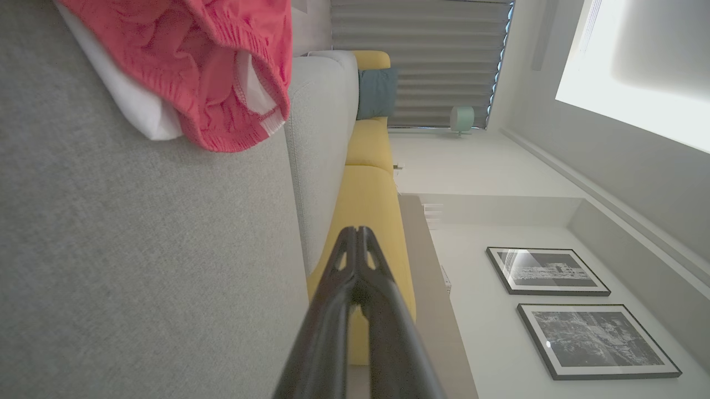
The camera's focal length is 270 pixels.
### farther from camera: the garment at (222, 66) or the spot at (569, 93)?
spot at (569, 93)

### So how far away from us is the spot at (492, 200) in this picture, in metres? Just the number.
2.086

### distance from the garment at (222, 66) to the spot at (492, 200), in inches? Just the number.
88.0

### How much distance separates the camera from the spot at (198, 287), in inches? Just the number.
7.6

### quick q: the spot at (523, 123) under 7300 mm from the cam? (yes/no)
yes

